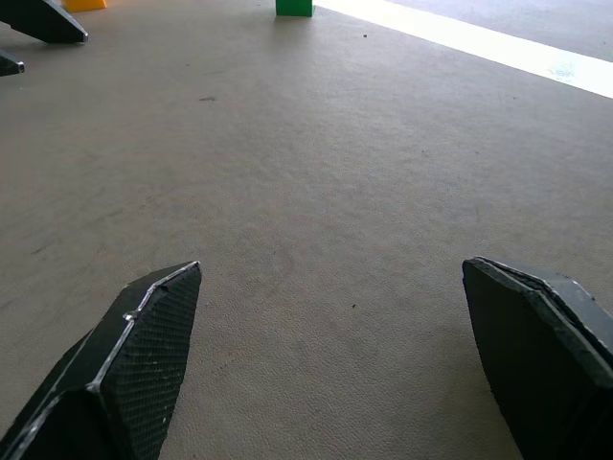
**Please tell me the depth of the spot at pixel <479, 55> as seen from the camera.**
Maybe 0.242 m.

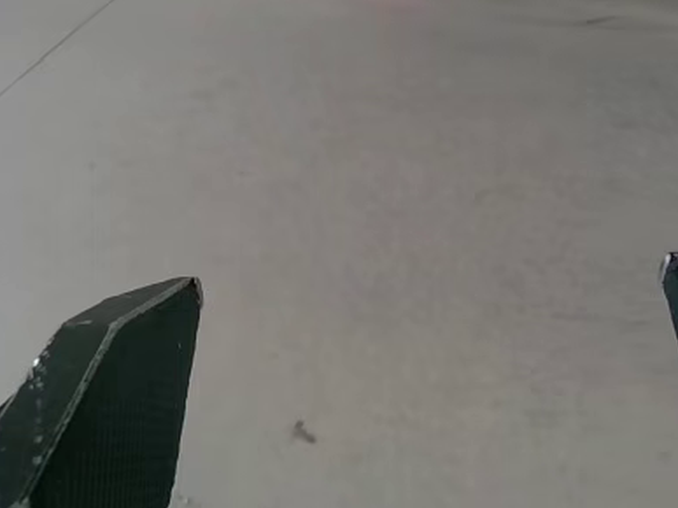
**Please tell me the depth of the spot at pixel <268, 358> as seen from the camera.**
Maybe 0.222 m.

